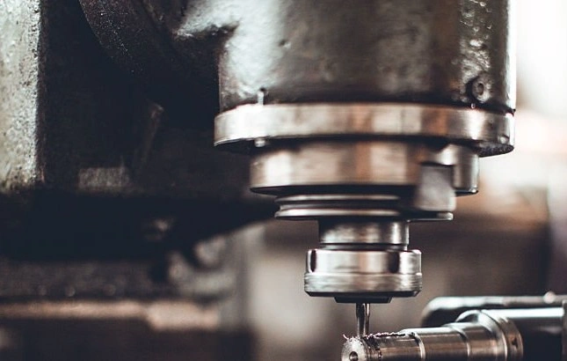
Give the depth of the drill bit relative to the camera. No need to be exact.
67 centimeters
